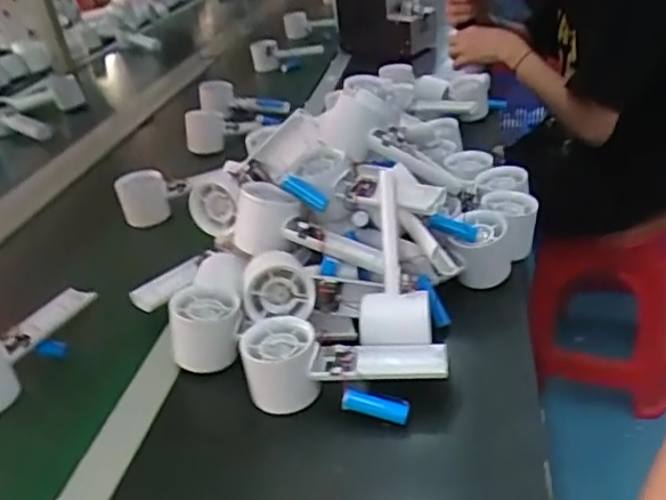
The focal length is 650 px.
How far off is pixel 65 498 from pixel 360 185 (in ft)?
1.13

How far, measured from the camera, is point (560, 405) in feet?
4.41

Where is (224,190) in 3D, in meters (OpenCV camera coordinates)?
(-0.105, -0.058, 0.639)

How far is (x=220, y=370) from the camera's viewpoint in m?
0.56

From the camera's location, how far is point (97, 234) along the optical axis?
32.89 inches

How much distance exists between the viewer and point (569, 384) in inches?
54.73

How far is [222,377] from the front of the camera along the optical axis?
0.56m

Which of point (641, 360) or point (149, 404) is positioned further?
point (641, 360)

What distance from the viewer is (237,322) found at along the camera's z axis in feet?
1.81

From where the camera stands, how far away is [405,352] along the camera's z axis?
20.36 inches

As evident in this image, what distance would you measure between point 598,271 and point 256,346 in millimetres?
1042

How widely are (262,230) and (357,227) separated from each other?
0.294 feet

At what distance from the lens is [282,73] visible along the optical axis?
1.39m

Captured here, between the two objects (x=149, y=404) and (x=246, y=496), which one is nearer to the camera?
(x=246, y=496)

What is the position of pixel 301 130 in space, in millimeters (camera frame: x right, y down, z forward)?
(-29, -112, 612)

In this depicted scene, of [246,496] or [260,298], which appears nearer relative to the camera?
[246,496]

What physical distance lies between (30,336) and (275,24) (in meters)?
1.36

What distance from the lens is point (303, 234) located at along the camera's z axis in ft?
1.95

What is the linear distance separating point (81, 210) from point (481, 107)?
609 millimetres

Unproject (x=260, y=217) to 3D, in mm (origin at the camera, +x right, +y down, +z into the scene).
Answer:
(-66, -30, 597)

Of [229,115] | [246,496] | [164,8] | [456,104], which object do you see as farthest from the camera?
[164,8]

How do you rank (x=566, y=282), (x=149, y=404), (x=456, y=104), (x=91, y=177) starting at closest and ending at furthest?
(x=149, y=404), (x=91, y=177), (x=456, y=104), (x=566, y=282)
